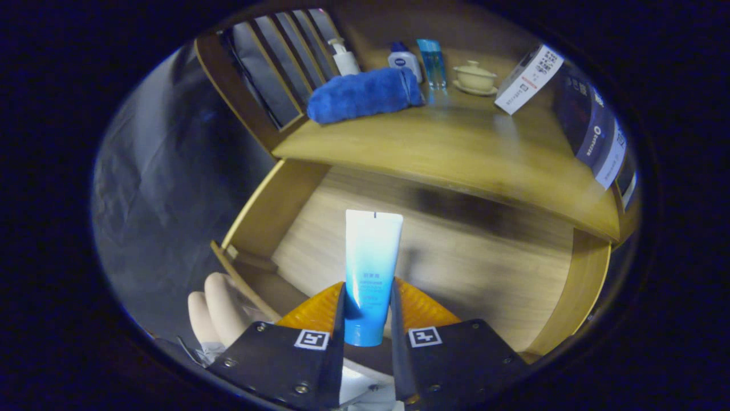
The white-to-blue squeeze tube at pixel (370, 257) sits 0.117 m from the camera.
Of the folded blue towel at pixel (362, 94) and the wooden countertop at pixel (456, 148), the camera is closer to the wooden countertop.
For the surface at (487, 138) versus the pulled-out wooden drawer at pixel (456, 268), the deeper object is the pulled-out wooden drawer at pixel (456, 268).
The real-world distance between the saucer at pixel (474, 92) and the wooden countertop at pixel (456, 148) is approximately 0.152 m.
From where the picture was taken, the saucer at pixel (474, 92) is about 0.171 m away.
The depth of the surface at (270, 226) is 0.260 m.
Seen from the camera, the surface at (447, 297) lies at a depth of 0.172 m.
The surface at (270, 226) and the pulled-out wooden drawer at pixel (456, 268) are 0.267 m apart.
